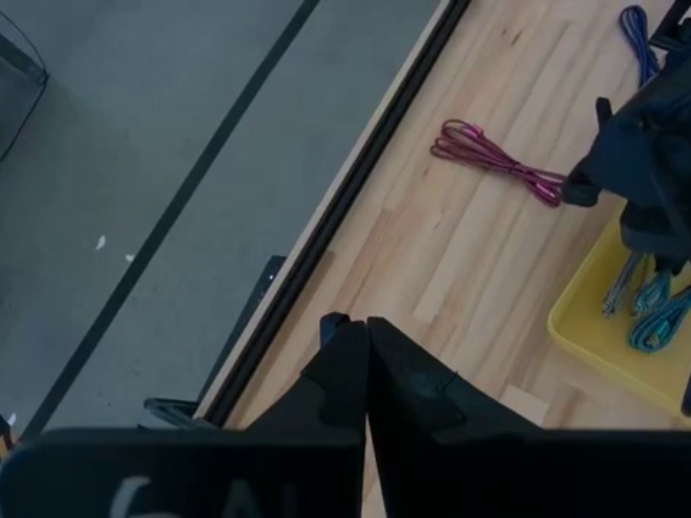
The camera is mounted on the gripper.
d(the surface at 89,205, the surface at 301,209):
3.1 feet.
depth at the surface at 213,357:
4.9 feet.
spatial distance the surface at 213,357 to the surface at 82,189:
3.3 feet.
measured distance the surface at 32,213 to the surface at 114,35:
3.1 feet.
